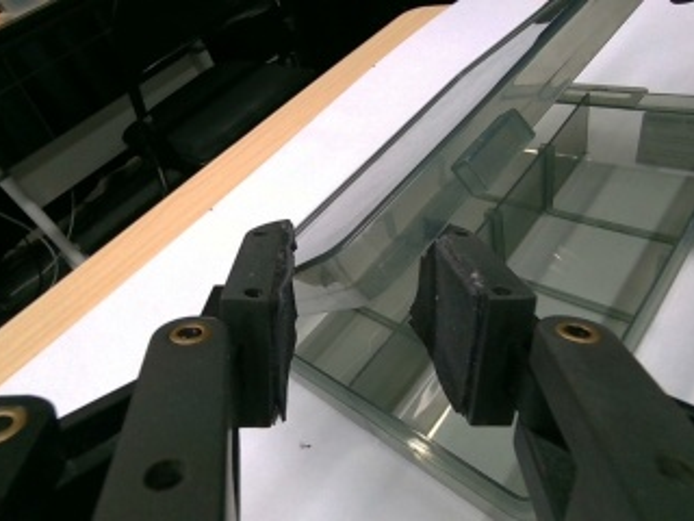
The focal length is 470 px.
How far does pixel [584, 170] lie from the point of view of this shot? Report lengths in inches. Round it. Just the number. 10
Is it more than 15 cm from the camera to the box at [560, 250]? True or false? True.
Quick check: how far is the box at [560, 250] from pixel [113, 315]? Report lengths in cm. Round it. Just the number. 26
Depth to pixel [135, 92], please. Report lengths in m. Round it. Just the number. 0.85
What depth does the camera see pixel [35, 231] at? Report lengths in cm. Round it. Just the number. 160
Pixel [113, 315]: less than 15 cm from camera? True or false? False.
